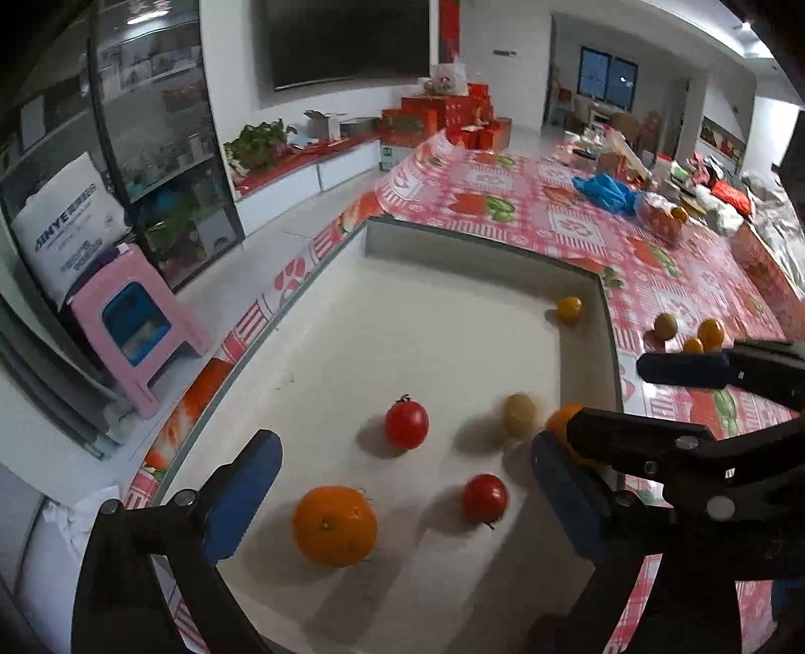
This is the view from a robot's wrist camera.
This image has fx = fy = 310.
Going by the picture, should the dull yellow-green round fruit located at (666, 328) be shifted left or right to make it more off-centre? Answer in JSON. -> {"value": "right"}
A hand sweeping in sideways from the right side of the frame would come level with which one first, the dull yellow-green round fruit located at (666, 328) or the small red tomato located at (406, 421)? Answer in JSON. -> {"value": "the dull yellow-green round fruit"}
